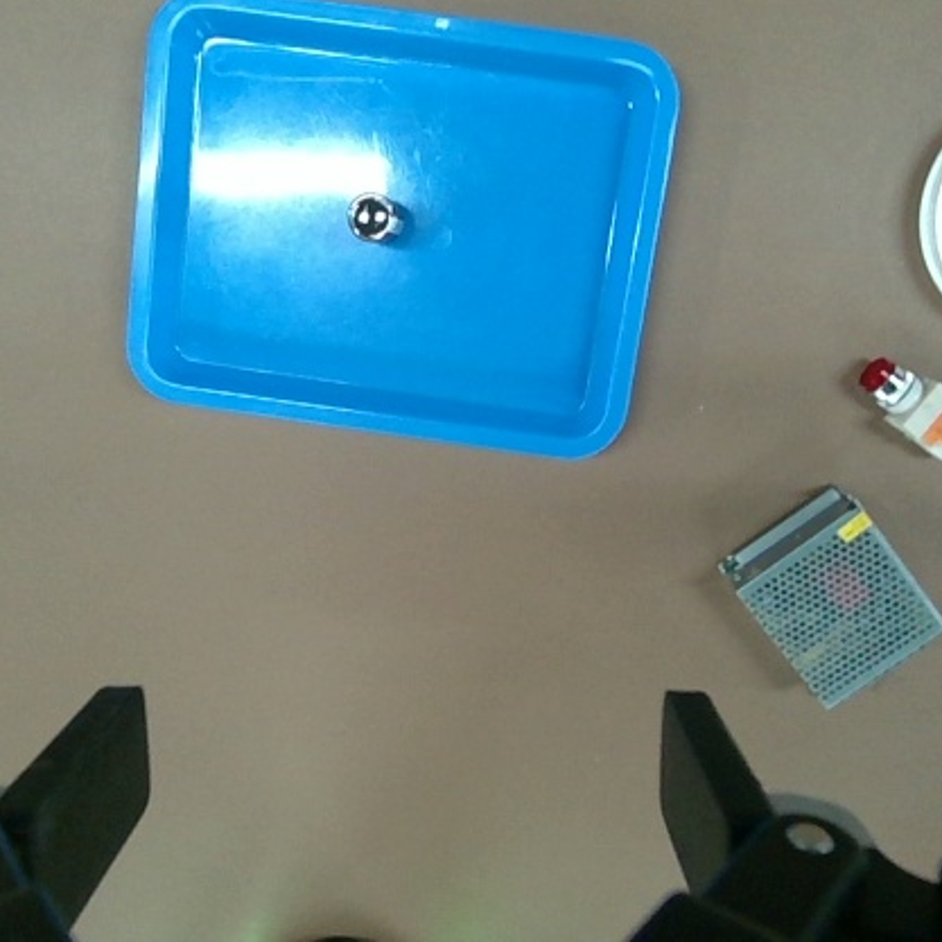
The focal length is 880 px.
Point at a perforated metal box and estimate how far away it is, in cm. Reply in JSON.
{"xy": [821, 579], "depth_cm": 58.3}
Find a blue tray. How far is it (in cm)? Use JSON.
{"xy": [513, 145], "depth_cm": 57.5}
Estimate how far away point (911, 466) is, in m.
0.605
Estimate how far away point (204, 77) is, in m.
0.574
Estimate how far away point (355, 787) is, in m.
0.661
